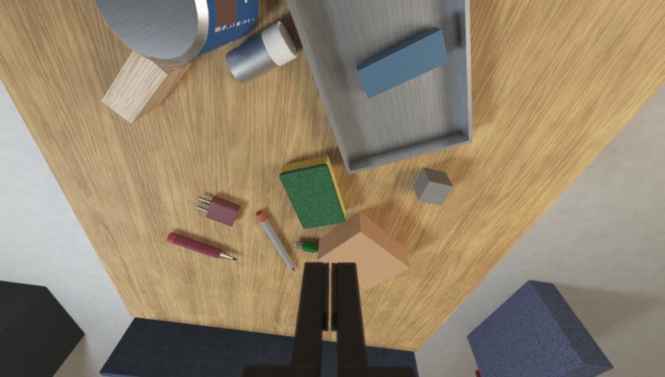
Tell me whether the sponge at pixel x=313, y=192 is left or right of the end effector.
For the sponge at pixel x=313, y=192, it's left.
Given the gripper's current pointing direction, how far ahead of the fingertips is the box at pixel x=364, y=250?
8.7 inches.
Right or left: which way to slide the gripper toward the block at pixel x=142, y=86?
Hmm, left.
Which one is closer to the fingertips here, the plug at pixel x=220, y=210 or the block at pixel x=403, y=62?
The block.
